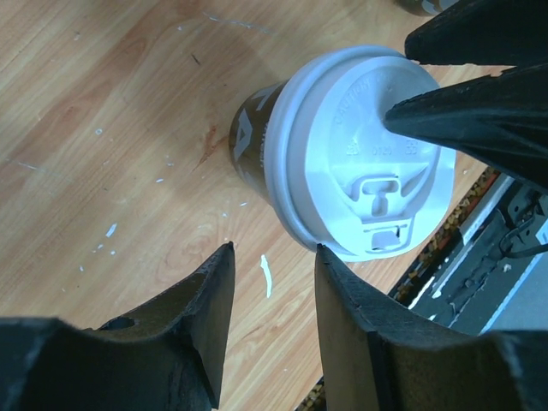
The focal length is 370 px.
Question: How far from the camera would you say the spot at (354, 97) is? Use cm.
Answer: That's 13.2 centimeters.

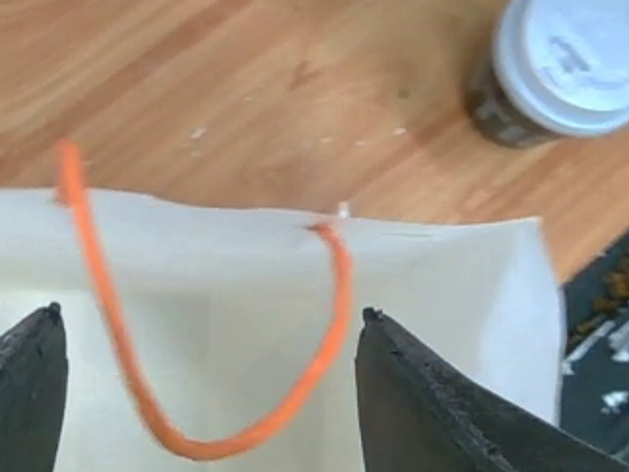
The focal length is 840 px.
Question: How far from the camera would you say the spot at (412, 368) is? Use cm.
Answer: That's 11.5 centimeters.

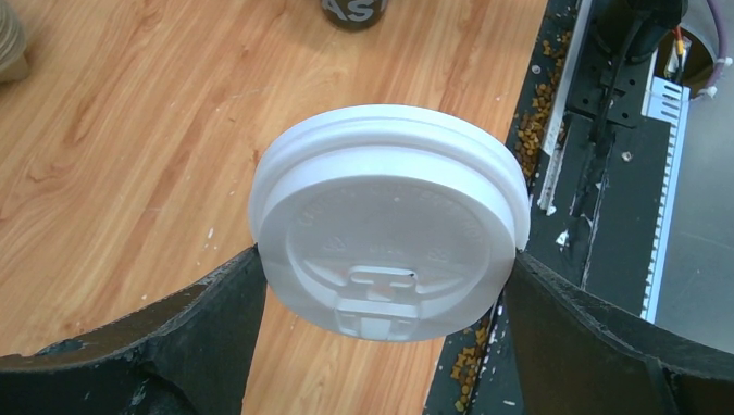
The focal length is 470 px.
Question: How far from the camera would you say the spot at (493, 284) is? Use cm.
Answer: That's 13.7 centimeters.

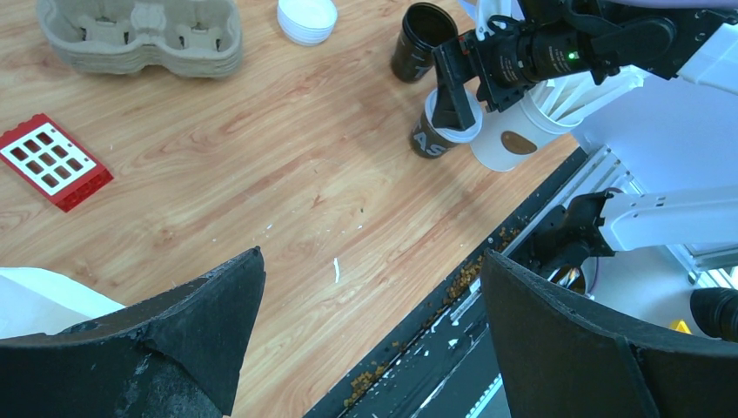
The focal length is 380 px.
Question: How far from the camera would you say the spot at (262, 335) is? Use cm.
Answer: That's 45.9 centimeters.

